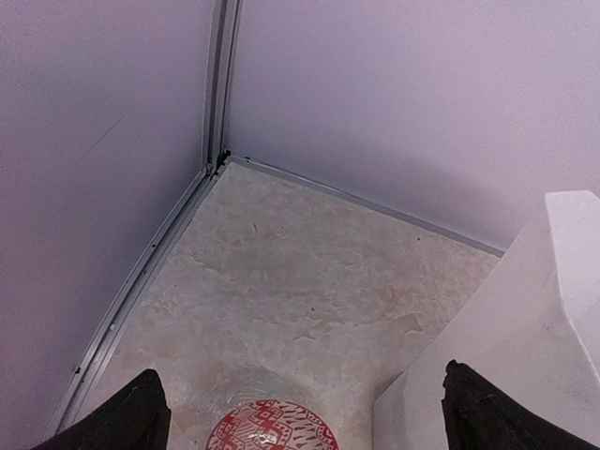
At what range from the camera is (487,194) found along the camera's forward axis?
0.51 m

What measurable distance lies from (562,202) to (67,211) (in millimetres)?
383

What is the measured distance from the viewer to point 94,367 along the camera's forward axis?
0.994 feet

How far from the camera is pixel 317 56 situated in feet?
1.39

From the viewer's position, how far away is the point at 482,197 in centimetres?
51.2

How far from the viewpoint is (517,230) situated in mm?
535

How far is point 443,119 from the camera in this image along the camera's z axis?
1.446 ft

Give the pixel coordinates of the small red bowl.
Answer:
(270, 427)

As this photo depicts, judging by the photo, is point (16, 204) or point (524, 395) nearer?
point (524, 395)

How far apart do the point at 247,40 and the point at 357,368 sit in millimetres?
465

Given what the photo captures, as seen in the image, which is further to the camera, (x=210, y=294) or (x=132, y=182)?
(x=210, y=294)

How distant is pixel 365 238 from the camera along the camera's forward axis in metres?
0.50

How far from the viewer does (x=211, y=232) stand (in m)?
0.45

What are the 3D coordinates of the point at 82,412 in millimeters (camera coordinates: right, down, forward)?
(-229, 196, 255)

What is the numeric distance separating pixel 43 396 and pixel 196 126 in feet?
1.39

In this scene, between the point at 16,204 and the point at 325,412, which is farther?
the point at 325,412

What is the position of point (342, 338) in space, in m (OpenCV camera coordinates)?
(0.051, 0.137, 0.385)

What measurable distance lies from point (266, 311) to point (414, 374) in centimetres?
19.2
